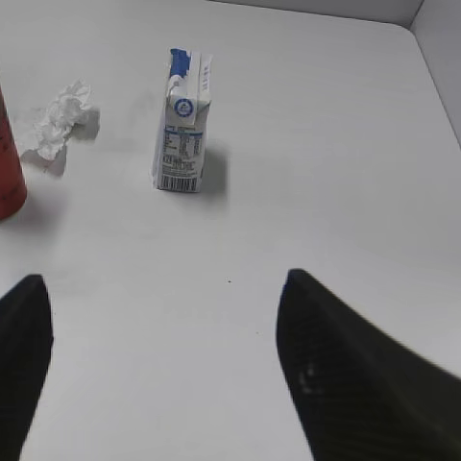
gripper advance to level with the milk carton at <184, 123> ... 25 cm.
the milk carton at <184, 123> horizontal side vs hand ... Right.
